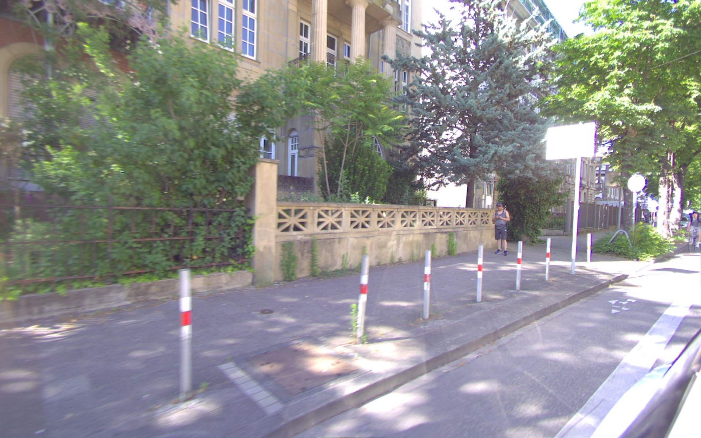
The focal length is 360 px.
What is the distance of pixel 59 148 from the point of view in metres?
7.01

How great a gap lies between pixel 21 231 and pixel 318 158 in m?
6.88

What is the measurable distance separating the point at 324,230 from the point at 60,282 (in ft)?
13.6

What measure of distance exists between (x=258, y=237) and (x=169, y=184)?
1.57 metres

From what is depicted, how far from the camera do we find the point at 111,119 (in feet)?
17.8

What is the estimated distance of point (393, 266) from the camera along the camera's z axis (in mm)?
8233

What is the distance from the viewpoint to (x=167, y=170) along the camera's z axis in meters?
5.19

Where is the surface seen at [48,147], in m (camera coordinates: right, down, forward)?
(-4.83, -1.06, 5.88)

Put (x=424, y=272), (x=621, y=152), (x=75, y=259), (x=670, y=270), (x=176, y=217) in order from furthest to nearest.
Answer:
1. (x=621, y=152)
2. (x=670, y=270)
3. (x=424, y=272)
4. (x=176, y=217)
5. (x=75, y=259)

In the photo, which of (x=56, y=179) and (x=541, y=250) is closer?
(x=56, y=179)

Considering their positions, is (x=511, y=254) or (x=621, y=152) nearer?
(x=511, y=254)

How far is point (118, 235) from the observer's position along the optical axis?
4.82 metres

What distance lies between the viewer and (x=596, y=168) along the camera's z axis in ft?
174

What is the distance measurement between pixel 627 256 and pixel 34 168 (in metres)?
16.3

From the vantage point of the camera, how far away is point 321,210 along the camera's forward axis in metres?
7.73

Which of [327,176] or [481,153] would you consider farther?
[481,153]

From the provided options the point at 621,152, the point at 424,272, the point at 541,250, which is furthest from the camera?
the point at 621,152

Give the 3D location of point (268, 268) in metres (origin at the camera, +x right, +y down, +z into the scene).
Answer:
(-1.30, 0.88, 6.14)

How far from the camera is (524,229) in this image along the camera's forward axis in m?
15.5

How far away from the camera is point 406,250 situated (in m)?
9.13

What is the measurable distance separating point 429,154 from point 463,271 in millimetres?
5509

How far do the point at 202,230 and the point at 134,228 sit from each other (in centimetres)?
91

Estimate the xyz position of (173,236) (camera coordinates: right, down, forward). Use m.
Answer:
(-2.60, 0.32, 5.48)
